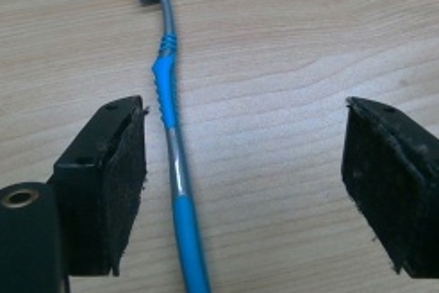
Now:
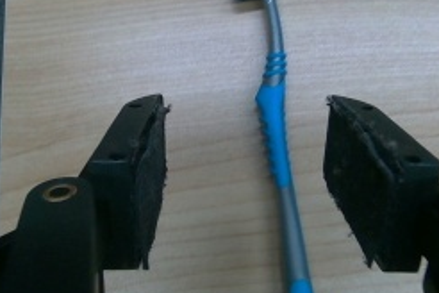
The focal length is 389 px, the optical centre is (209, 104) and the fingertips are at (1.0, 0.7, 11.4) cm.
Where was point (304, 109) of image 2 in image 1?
[194, 77]
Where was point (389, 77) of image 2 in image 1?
[260, 50]
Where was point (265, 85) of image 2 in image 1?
[159, 57]
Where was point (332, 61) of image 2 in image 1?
[217, 42]
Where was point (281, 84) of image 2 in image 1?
[171, 56]
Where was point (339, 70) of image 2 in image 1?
[222, 48]
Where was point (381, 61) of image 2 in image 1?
[253, 38]
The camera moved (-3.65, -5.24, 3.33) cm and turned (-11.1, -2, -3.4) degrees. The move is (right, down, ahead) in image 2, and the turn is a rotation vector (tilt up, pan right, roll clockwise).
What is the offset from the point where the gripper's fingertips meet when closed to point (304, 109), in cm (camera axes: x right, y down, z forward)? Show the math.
In image 1: (194, 77)
Lens distortion: small
Without the rotation = (194, 77) rotated by (11.1, 2, 3.4) degrees = (211, -1)
Disparity in y = -1 - 109 = -110 px
Pixels from centre = -1 - 104 = -105 px
Depth = (focal length * move down - pixels from centre * move ahead) / disparity = (389 * (-5.24) - (-105) * 3.33) / (-110) = (-2038.36 - (-349.65)) / (-110) = -1688.71 / (-110) = 15.4 cm
Right of the camera = (x - centre x) * depth / focal length = (304 - 209) * 15.4 / 389 = 3.8 cm
Down from the camera = (y - centre y) * depth / focal length = (109 - 104) * 15.4 / 389 = 0.2 cm
From the fingertips = (right, down, depth) - fingertips = (3.8, 0.2, 15.4) - (1.0, 0.7, 11.4) = (2.8, -0.5, 4.0) cm
Between the fingers? no
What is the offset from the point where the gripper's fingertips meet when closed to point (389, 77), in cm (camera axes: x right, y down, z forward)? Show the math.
In image 1: (260, 50)
Lens distortion: small
Without the rotation = (260, 50) rotated by (11.1, 2, 3.4) degrees = (282, -27)
Disparity in x = 282 - 389 = -107 px
Pixels from centre = 282 - 209 = 73 px
Depth = (focal length * move right - pixels from centre * move ahead) / disparity = (389 * (-3.65) - 73 * 3.33) / (-107) = (-1419.85 - 243.09) / (-107) = -1662.94 / (-107) = 15.5 cm
Right of the camera = (x - centre x) * depth / focal length = (389 - 209) * 15.5 / 389 = 7.2 cm
Down from the camera = (y - centre y) * depth / focal length = (77 - 104) * 15.5 / 389 = -1.1 cm
From the fingertips = (right, down, depth) - fingertips = (7.2, -1.1, 15.5) - (1.0, 0.7, 11.4) = (6.2, -1.8, 4.1) cm
Between the fingers? no
